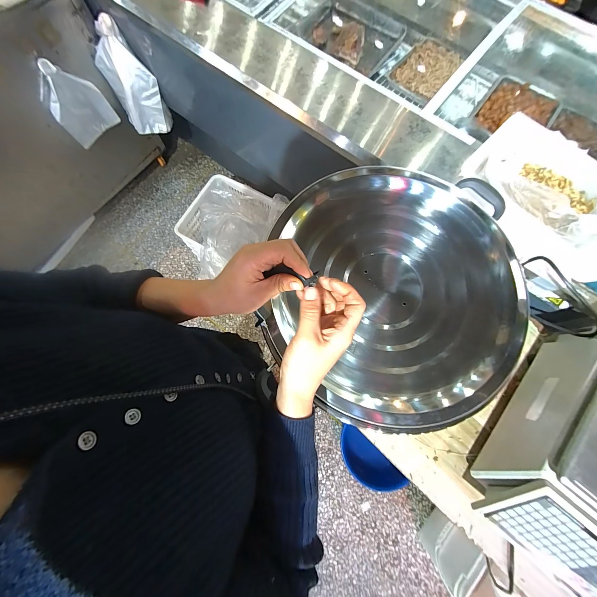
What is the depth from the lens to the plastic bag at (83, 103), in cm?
100.4
